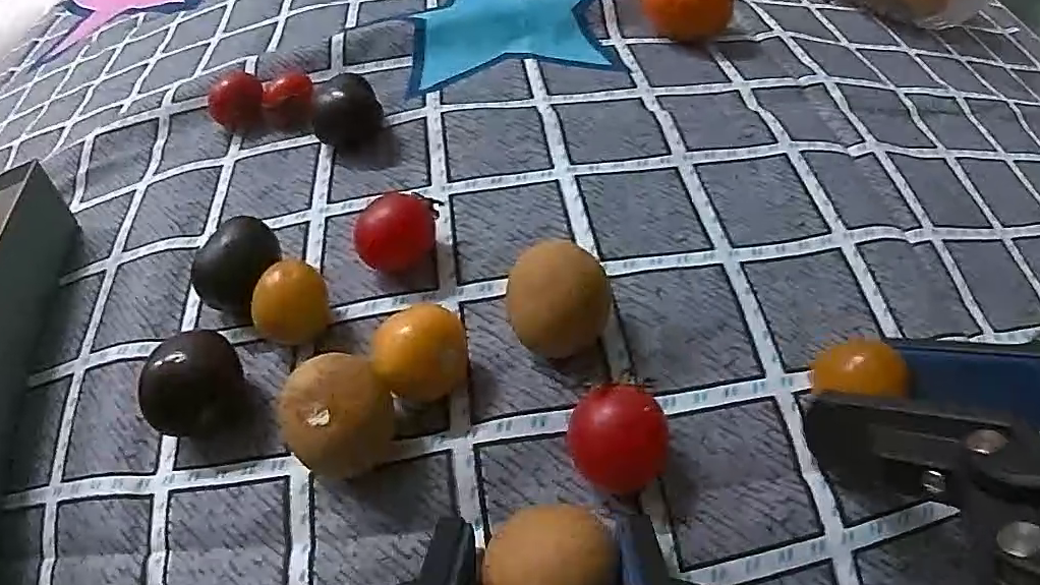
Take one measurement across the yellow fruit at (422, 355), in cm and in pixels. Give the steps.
Physical size ≈ 2.1 cm
Opposite edges: (400, 312), (443, 397)
Size in the image = √((443 - 400)² + (397 - 312)²) = 95 px
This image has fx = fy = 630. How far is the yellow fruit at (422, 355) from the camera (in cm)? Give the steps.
Distance from the camera = focal length · physical size / size in the image = 630 · 2.1 / 95 = 13.9 cm
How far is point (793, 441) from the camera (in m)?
0.14
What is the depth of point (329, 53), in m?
0.23
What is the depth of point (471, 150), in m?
0.20
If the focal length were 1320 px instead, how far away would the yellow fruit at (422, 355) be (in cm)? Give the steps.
Distance from the camera = focal length · physical size / size in the image = 1320 · 2.1 / 95 = 29.2 cm
